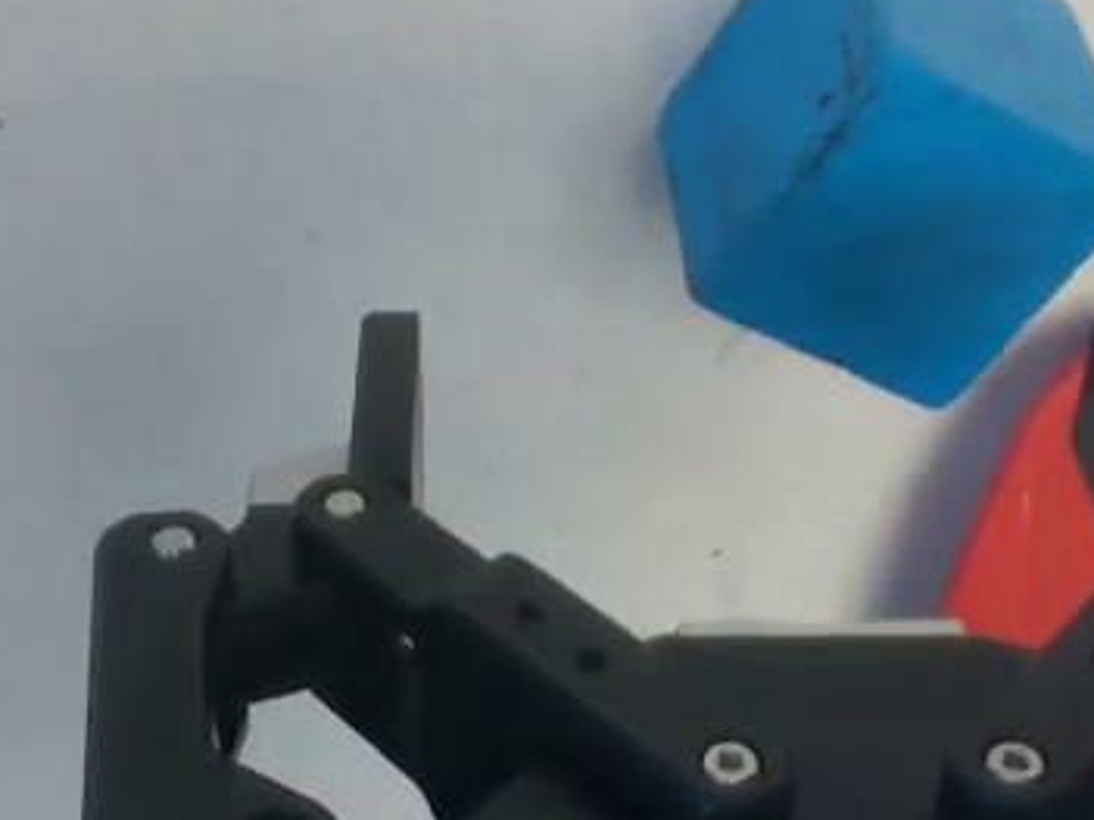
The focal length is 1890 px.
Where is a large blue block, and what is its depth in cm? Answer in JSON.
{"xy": [899, 151], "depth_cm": 26.4}
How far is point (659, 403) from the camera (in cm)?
36.8
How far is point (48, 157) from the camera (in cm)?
32.3
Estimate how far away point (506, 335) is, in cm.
35.5
